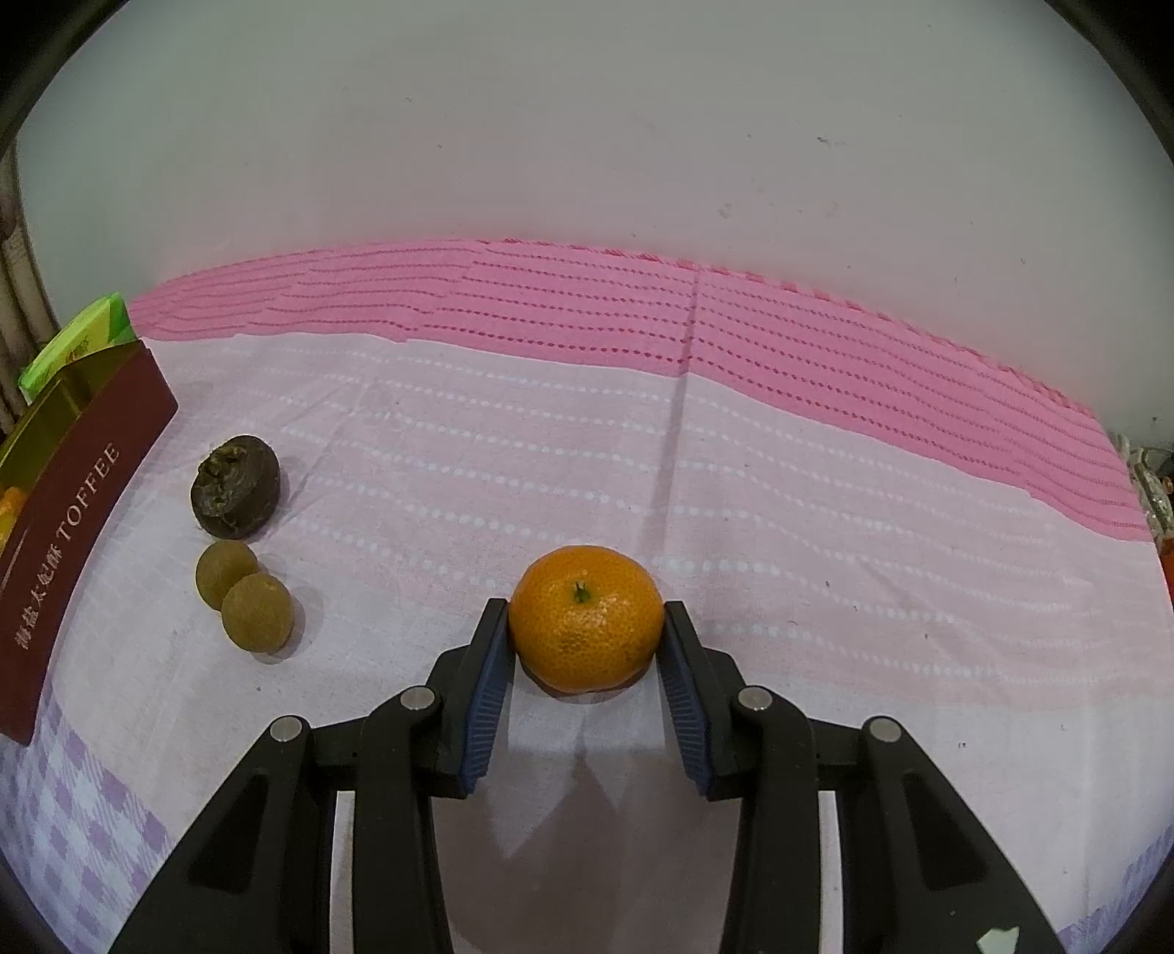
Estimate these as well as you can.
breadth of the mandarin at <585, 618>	3.8 cm
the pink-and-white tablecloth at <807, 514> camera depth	15.6 cm
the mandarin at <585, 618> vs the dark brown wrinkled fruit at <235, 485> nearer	The mandarin
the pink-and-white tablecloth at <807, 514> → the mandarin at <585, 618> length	10.3 cm
